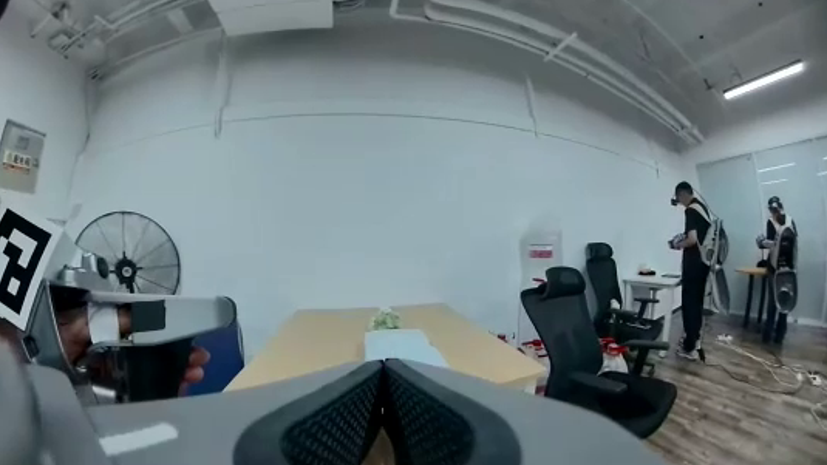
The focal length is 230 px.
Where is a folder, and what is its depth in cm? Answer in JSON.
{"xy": [402, 346], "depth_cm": 77.4}
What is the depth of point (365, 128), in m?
1.550
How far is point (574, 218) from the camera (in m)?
1.716
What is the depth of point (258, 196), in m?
1.465
